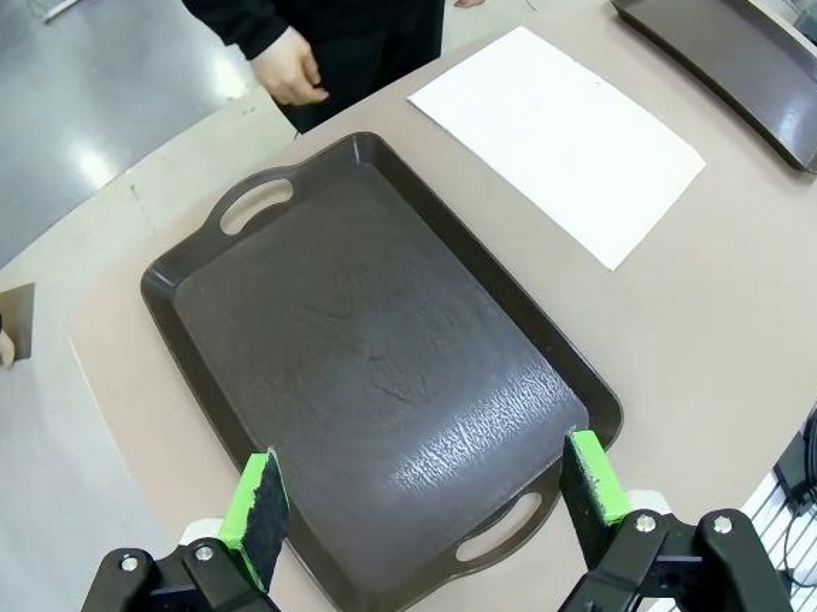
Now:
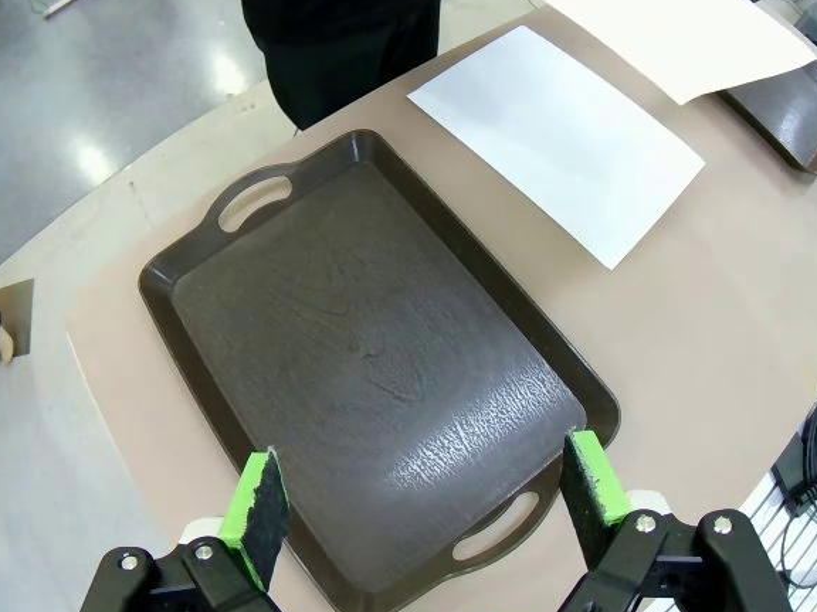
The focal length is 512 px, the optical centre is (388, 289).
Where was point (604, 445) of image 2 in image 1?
[606, 445]
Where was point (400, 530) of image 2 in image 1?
[404, 531]
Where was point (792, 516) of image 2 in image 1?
[794, 515]
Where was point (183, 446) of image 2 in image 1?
[186, 449]
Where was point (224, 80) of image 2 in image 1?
[224, 83]
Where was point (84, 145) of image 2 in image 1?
[85, 149]
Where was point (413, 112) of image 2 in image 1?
[414, 114]
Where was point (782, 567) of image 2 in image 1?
[784, 566]
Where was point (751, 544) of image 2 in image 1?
on the gripper
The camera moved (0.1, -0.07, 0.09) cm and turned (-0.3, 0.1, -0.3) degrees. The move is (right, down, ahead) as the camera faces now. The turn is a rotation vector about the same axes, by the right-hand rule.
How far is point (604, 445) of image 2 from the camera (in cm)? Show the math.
In image 1: (606, 445)
Lens distortion: too large to triangulate
Depth ≈ 39.6 cm
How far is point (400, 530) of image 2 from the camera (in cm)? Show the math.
In image 1: (404, 531)
Lens distortion: too large to triangulate
Depth ≈ 39.3 cm
